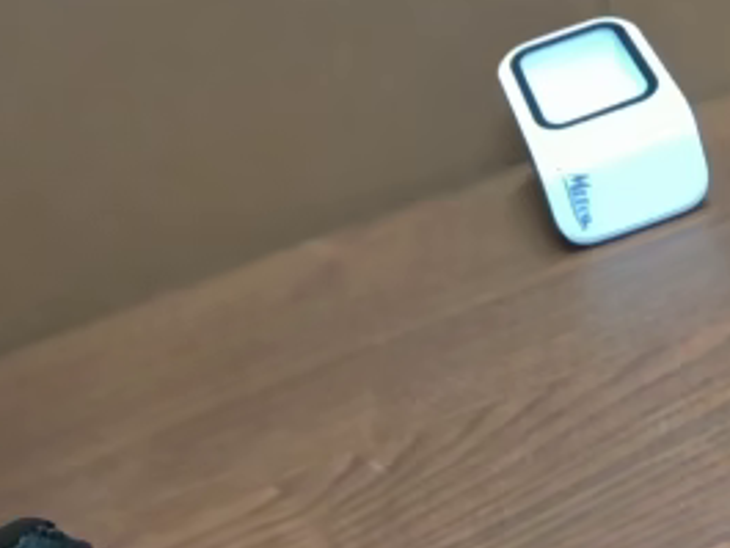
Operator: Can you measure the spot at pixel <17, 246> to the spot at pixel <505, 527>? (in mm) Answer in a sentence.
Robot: The direct distance between the spot at pixel <17, 246> and the spot at pixel <505, 527> works out to 454mm.
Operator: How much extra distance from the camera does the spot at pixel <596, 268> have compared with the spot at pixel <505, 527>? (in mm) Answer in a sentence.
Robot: The camera's distance to the spot at pixel <596, 268> is greater than its distance to the spot at pixel <505, 527> by 131mm.
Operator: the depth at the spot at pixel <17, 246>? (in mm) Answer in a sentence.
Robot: The spot at pixel <17, 246> appears at a camera distance of 668mm.
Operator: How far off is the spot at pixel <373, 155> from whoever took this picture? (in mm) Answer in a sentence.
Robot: The camera sees the spot at pixel <373, 155> at a depth of 634mm.
